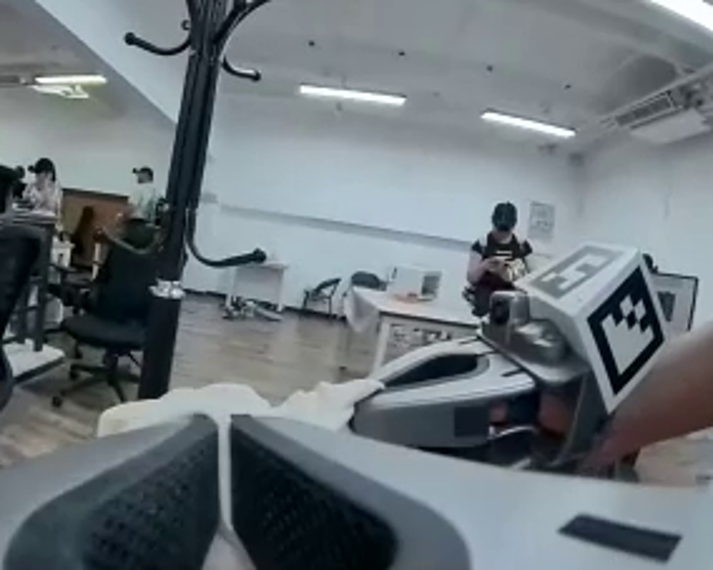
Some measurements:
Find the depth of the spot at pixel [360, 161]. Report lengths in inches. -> Around 207.7 in.
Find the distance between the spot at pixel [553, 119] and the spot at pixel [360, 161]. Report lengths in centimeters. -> Straight line: 278.7 cm.
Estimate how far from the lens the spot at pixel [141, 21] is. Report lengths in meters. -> Estimated at 2.215 m.
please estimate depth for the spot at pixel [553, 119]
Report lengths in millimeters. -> Depth: 5111 mm.
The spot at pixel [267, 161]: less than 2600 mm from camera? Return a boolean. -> false
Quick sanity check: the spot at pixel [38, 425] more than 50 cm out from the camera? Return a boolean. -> true
